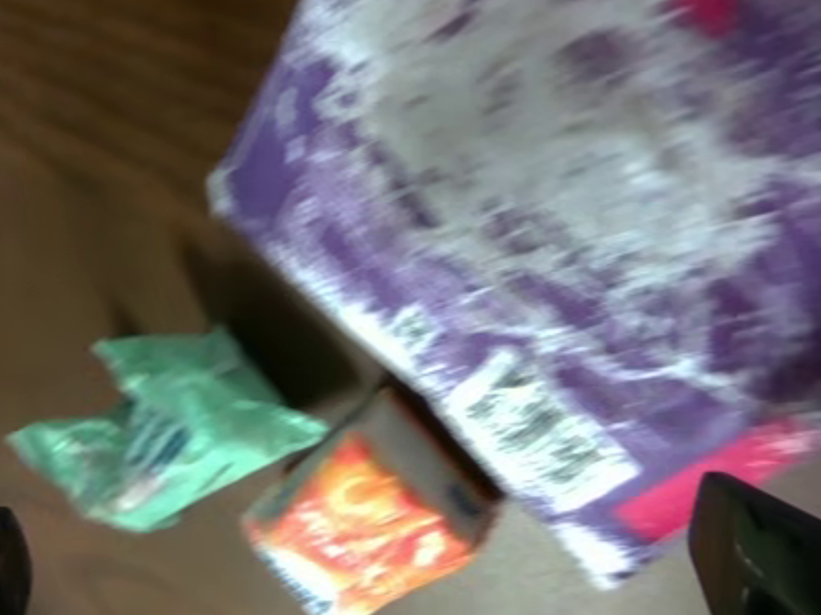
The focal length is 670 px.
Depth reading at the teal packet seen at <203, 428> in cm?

21.0

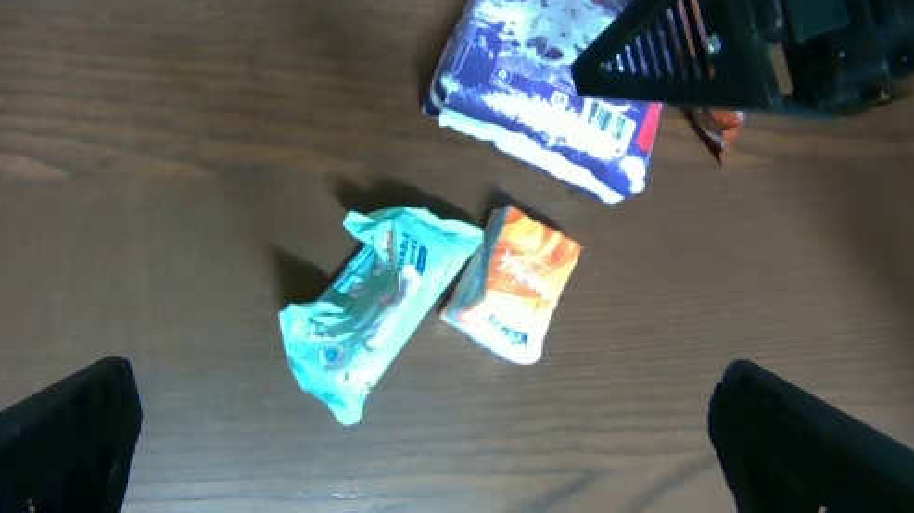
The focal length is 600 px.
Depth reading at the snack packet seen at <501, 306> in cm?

31.8

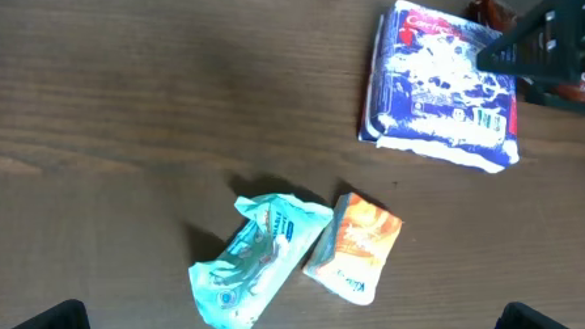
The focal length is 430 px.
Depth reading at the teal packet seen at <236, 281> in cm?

29.5

